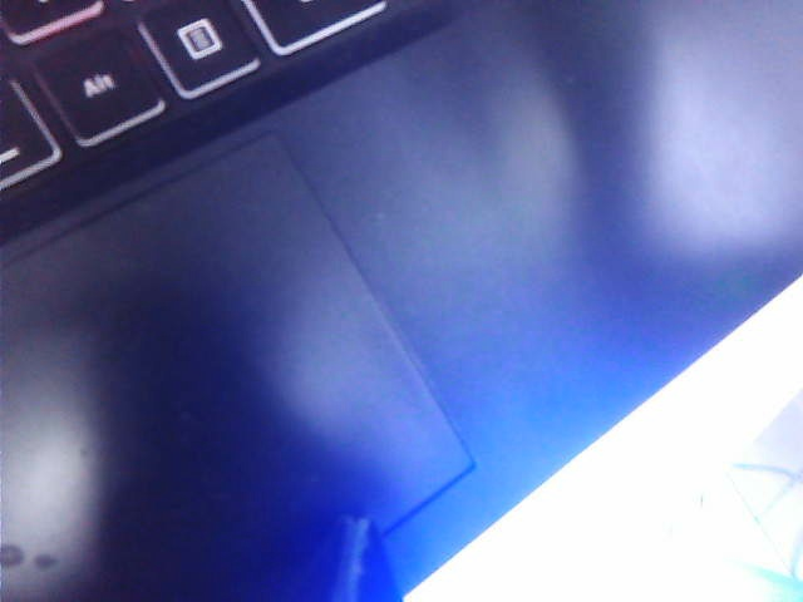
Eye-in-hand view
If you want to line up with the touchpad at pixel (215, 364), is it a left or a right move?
left

